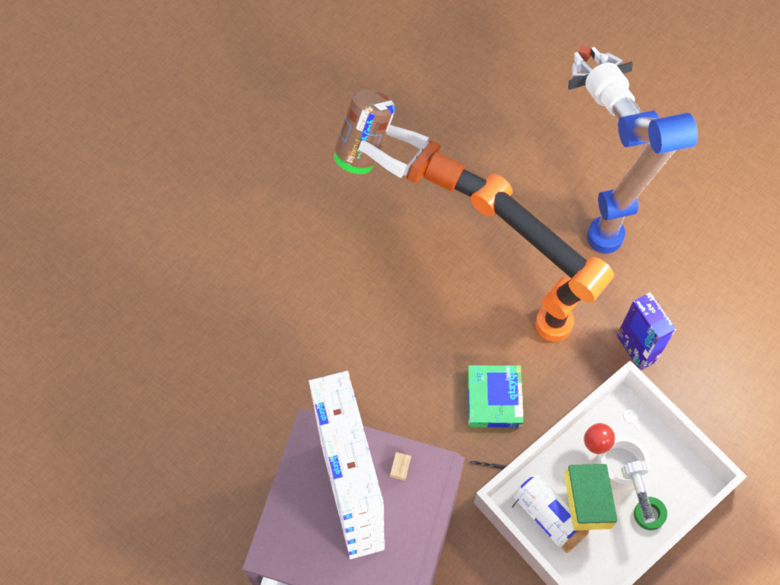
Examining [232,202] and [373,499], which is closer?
[373,499]

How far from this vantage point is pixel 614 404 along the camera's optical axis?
216.2 cm

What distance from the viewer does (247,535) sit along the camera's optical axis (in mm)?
2057

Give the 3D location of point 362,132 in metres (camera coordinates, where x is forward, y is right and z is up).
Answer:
(2.110, -0.053, 0.306)

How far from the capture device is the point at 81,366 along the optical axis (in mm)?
2198

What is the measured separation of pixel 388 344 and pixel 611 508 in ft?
1.791

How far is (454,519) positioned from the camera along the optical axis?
6.790 ft

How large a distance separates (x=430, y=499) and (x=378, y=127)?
740 millimetres

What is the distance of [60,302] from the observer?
2258mm

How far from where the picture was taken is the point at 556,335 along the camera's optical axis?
219.2 cm

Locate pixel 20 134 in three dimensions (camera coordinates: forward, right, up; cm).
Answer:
(242.9, -81.5, 34.9)

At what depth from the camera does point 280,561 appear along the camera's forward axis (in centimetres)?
171.4

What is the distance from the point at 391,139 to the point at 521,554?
0.939 m

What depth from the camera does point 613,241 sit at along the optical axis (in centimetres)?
227.7

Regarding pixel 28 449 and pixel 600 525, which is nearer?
pixel 600 525

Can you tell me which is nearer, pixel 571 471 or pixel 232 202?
pixel 571 471

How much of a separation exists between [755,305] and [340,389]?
43.66 inches
